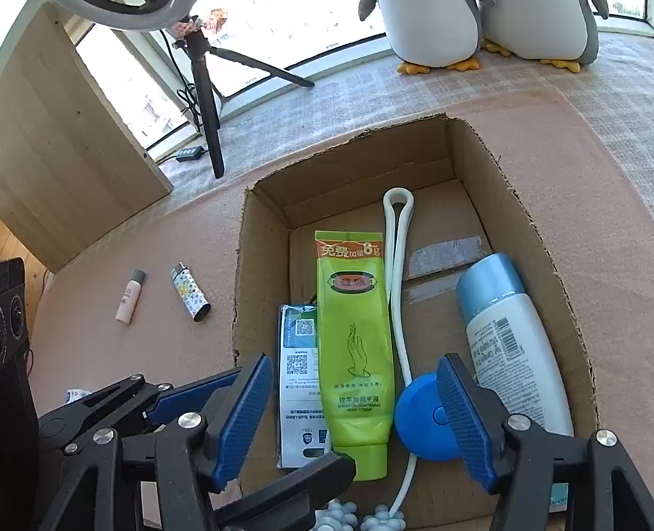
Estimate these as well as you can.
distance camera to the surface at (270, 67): 15 in
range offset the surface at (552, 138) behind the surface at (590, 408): 5 in
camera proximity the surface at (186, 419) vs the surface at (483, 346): the surface at (186, 419)
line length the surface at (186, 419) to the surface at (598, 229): 10 in
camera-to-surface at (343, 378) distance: 6 in
